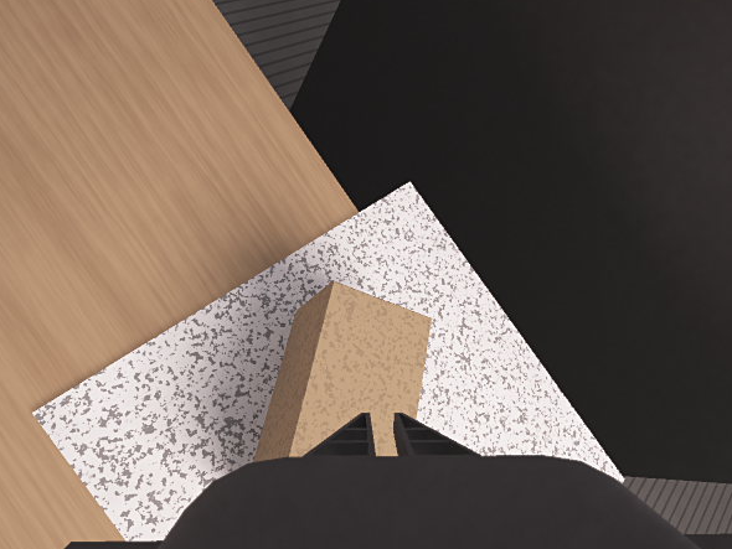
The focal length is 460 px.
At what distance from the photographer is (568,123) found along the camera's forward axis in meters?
0.65

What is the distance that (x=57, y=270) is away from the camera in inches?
14.41

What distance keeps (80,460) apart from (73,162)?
240 mm

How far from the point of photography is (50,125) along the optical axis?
1.305ft

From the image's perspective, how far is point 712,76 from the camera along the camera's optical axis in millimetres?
507

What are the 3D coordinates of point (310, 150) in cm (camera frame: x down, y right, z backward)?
(-13.4, -5.9, -50.3)

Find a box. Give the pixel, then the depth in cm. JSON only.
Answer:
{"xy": [345, 371], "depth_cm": 33.6}

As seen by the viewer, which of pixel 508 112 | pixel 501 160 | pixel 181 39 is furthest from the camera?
pixel 501 160

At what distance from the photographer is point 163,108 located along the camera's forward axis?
1.464 feet

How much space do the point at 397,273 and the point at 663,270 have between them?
41.1cm

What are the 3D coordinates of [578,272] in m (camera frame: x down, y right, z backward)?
(-0.004, 0.345, -0.749)

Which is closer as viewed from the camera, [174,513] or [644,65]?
[174,513]

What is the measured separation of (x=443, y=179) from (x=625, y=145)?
1.055 feet

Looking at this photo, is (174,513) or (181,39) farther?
(181,39)

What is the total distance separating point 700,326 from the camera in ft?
2.13

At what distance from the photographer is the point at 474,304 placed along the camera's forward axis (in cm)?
53.1

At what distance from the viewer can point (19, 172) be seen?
37.6cm

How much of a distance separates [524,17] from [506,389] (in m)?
0.48
